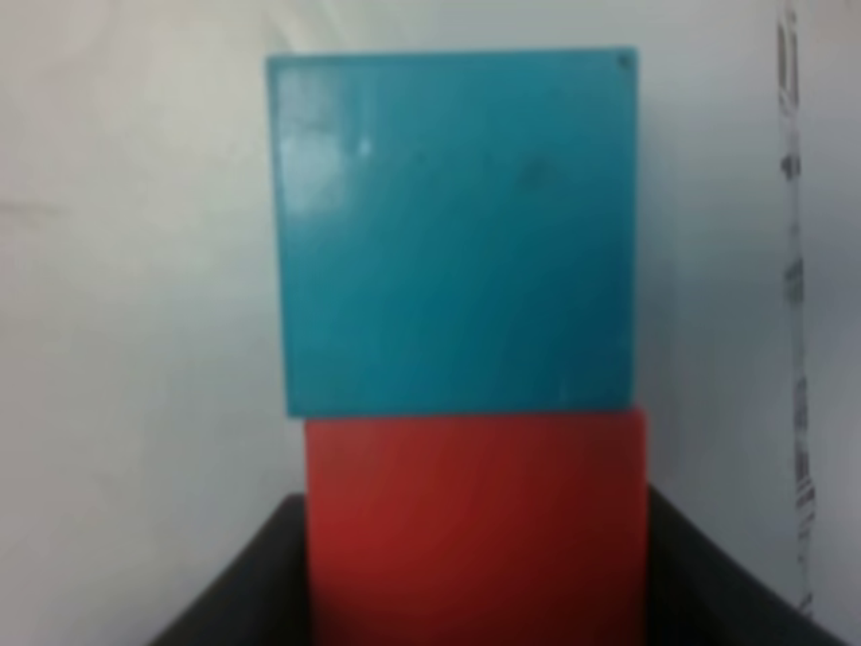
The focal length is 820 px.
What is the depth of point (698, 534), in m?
0.106
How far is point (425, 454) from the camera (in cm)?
10.1
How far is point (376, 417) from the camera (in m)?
0.099
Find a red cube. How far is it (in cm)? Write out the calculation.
Position in the image: (472, 525)
Endpoints: (307, 527), (646, 527)
Span in the image = 646 - 307 = 339 px
True span ≈ 4.3 cm
Depth = focal length × true span / span in the image = 820 × 4.3 / 339 = 10.4 cm
